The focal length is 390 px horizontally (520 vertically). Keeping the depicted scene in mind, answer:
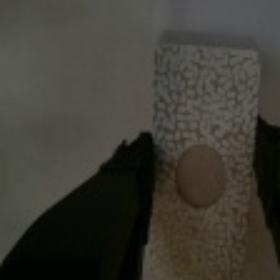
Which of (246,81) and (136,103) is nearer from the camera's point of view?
(246,81)

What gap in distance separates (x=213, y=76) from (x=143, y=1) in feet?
0.224

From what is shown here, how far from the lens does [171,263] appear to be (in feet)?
0.479

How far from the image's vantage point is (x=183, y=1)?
17.7 cm

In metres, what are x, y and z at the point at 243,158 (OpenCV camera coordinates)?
(0.036, 0.005, 0.134)

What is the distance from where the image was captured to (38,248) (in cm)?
8.1

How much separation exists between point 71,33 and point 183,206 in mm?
99

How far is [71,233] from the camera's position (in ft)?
0.278

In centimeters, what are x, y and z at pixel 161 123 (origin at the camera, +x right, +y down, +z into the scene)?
(0.7, -0.4, 13.5)

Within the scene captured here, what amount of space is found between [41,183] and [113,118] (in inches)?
2.21

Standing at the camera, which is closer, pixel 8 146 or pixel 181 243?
pixel 181 243

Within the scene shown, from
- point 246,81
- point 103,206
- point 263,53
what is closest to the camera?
point 103,206

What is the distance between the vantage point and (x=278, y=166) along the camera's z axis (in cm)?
10.9

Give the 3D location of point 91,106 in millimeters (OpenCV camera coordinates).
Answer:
(-25, -13, 207)

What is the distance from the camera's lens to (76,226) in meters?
0.087

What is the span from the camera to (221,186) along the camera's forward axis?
13.7cm

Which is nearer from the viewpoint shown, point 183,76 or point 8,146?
point 183,76

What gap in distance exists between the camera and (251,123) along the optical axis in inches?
5.15

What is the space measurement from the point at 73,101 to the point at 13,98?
3.7 centimetres

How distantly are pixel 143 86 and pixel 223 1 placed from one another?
0.050 metres

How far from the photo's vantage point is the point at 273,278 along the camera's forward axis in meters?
0.186

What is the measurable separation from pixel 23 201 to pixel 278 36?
0.159m

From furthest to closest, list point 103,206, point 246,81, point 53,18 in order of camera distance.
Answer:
1. point 53,18
2. point 246,81
3. point 103,206
